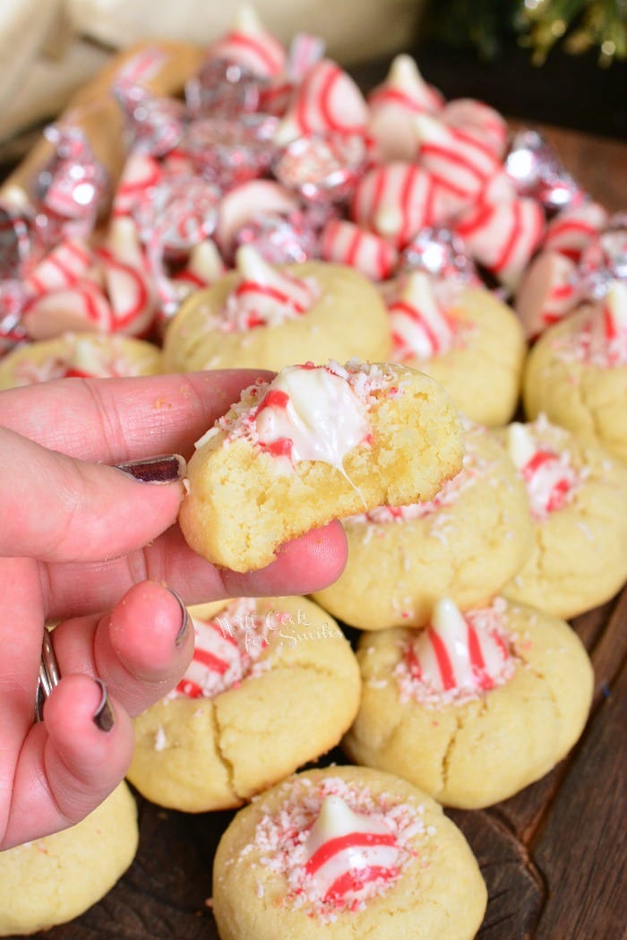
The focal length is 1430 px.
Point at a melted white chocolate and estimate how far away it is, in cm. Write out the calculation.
Position in the image: (312, 416)
Edge pixels: (263, 401), (368, 433)
Size in the image = √((368 - 263)² + (433 - 401)²) = 110 px
Actual size ≈ 1.7 cm
Distance from the camera = focal length · actual size / size in the image = 1430 · 1.7 / 110 = 22.1 cm
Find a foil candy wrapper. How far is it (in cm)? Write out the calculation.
Position in the image: (72, 180)
Edge pixels: (64, 126), (78, 234)
Size in the image = √((78 - 64)² + (234 - 126)²) = 109 px
Actual size ≈ 2.9 cm
Distance from the camera = focal length · actual size / size in the image = 1430 · 2.9 / 109 = 38.0 cm
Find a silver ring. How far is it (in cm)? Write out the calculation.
Position in the image: (46, 674)
Edge pixels: (40, 720), (49, 630)
Size in the image = √((49 - 40)² + (720 - 630)²) = 90 px
Actual size ≈ 1.4 cm
Distance from the camera = focal length · actual size / size in the image = 1430 · 1.4 / 90 = 22.2 cm
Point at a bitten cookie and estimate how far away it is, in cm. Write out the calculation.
Position in the image: (315, 457)
Edge pixels: (179, 513), (450, 401)
Size in the image = √((450 - 179)² + (513 - 401)²) = 293 px
Actual size ≈ 4.6 cm
Distance from the camera = focal length · actual size / size in the image = 1430 · 4.6 / 293 = 22.5 cm
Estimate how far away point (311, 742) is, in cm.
25.8
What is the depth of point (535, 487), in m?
0.293
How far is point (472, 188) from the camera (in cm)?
37.0
